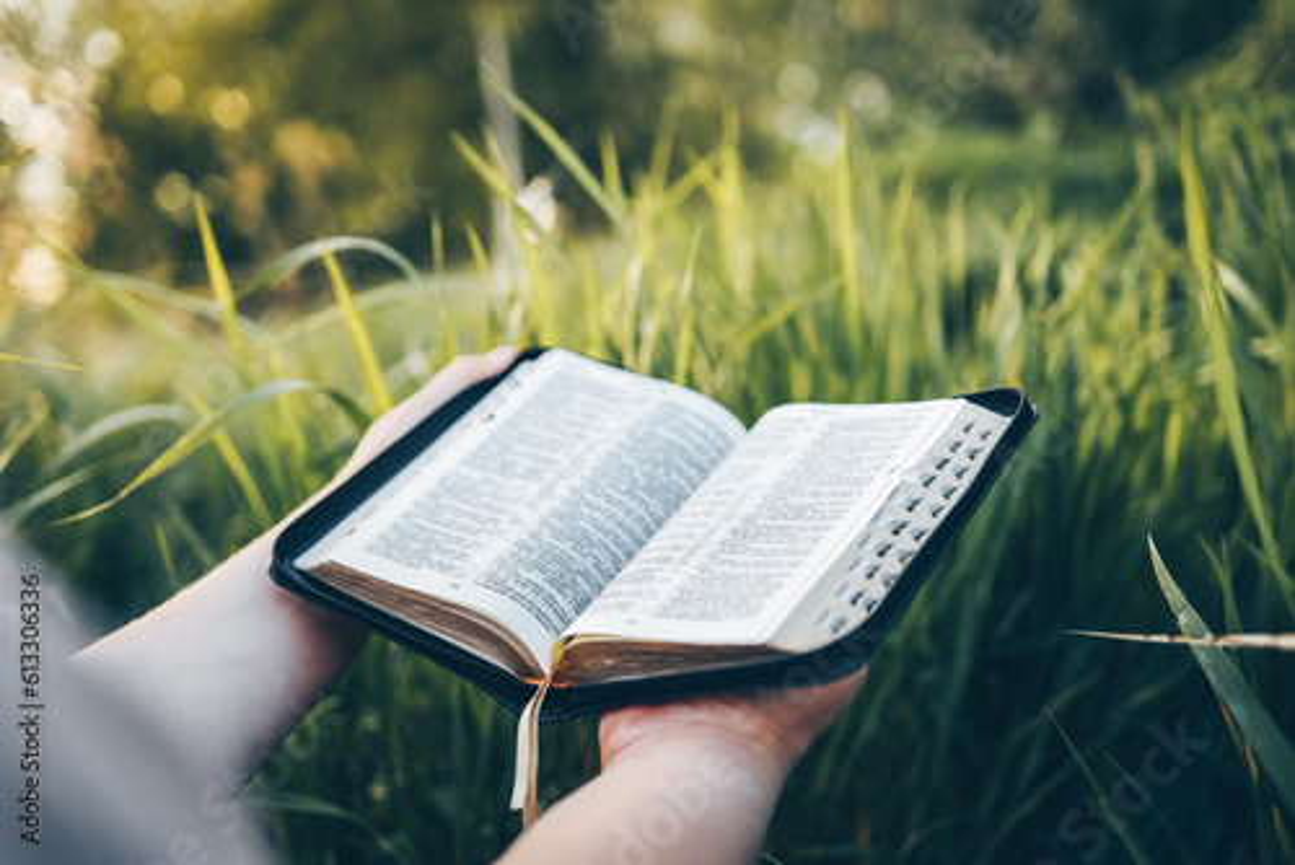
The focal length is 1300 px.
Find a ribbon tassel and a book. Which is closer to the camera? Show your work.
Ribbon tassel: pixel (529, 757), depth ≈ 35.9 cm
Book: pixel (646, 532), depth ≈ 42.0 cm
Compare the depths: 35.9 < 42.0
Closer to the camera: ribbon tassel
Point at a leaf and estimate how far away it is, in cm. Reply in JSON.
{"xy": [208, 436], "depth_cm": 45.8}
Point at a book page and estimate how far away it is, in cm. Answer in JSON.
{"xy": [545, 495], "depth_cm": 42.0}
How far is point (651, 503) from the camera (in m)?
0.426
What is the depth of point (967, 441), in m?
0.382
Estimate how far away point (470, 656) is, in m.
0.388
